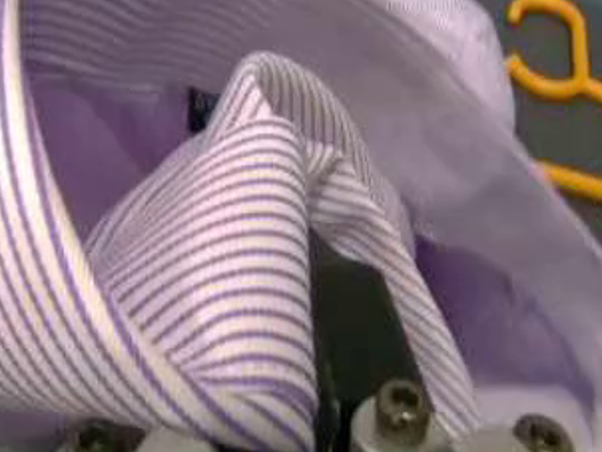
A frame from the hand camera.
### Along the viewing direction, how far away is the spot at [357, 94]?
About 15.0 cm

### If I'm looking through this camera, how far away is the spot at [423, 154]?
About 16.2 cm

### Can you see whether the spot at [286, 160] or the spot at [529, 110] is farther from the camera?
The spot at [529, 110]

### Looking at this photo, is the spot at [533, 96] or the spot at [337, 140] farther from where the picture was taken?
The spot at [533, 96]

